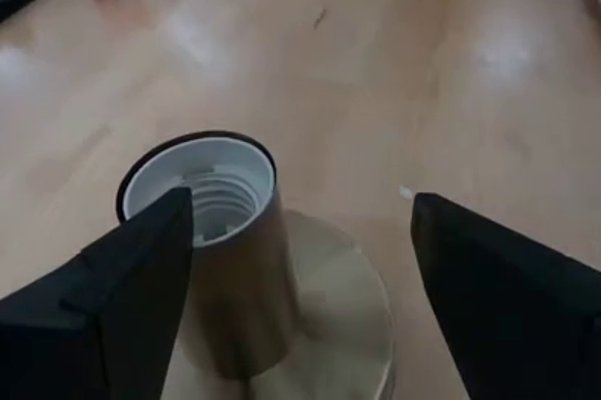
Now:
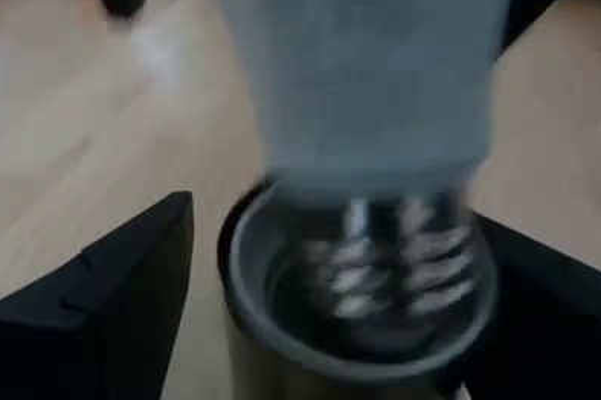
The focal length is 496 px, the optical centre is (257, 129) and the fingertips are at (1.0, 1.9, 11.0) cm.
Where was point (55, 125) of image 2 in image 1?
[83, 117]
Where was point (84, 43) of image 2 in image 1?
[107, 46]
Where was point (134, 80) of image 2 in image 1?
[149, 72]
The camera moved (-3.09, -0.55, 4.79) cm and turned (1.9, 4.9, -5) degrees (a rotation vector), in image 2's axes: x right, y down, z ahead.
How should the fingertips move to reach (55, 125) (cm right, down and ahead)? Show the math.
Match in image 1: (83, 117)
Lens distortion: small
Without the rotation = (83, 117) rotated by (-1.9, -4.9, 5) degrees = (35, 116)
Shift in x = 35 - 55 = -20 px
Pixels from centre = 35 - 257 = -222 px
Depth = (focal length * move right - pixels from centre * move ahead) / shift = (496 * (-3.09) - (-222) * 4.79) / (-20) = (-1532.64 - (-1063.38)) / (-20) = -469.26 / (-20) = 23.5 cm
Right of the camera = (x - centre x) * depth / focal length = (55 - 257) * 23.5 / 496 = -9.6 cm
Down from the camera = (y - centre y) * depth / focal length = (125 - 129) * 23.5 / 496 = -0.2 cm
From the fingertips = (right, down, depth) - fingertips = (-9.6, -0.2, 23.5) - (1.0, 1.9, 11.0) = (-10.6, -2.1, 12.5) cm
Between the fingers? no
